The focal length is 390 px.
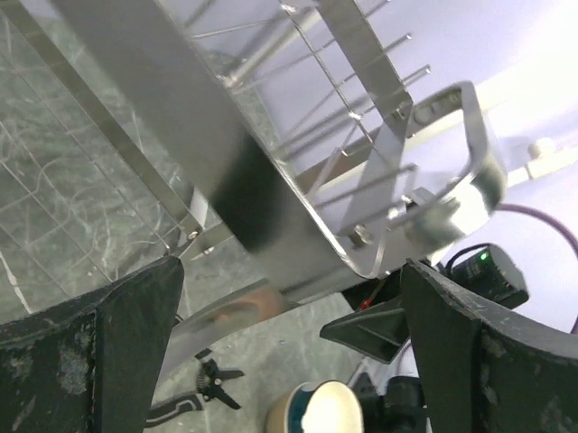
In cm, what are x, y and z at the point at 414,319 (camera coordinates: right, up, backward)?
(4.2, -3.4, -12.6)

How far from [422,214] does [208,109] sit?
0.295 feet

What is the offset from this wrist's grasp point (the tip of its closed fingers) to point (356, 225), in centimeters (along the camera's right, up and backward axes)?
(3.0, 1.5, -2.3)

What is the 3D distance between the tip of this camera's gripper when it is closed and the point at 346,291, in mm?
326

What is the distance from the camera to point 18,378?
0.219ft

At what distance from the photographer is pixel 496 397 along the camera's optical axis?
72 mm

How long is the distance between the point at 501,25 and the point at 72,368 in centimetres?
82.9

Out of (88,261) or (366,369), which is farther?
(366,369)

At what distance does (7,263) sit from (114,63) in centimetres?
35.8

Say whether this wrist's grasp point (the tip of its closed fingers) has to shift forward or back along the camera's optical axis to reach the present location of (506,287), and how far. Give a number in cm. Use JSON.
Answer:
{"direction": "forward", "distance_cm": 24.9}

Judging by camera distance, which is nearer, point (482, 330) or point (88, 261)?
point (482, 330)

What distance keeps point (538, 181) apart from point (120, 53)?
2.563ft

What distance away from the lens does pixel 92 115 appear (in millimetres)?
515

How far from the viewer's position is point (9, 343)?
0.070m

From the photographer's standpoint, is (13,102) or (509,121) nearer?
(13,102)

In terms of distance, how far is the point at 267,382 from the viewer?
0.571 metres

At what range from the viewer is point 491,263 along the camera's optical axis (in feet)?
1.330

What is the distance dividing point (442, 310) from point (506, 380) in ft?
0.107

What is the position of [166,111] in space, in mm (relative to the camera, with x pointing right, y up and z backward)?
(-36, 31, -118)

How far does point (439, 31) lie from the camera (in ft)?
2.412

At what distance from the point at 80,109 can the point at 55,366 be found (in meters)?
0.522

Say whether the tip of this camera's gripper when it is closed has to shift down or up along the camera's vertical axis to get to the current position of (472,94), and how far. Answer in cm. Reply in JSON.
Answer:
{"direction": "up", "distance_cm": 9.6}

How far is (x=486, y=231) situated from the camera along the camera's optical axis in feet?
2.500

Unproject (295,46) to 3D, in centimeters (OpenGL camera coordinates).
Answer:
(1.6, 38.7, -88.6)

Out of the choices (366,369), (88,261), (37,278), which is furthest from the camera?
(366,369)

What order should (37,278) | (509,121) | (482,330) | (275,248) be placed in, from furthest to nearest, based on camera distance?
(509,121) → (37,278) → (275,248) → (482,330)

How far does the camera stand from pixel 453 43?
0.727 meters
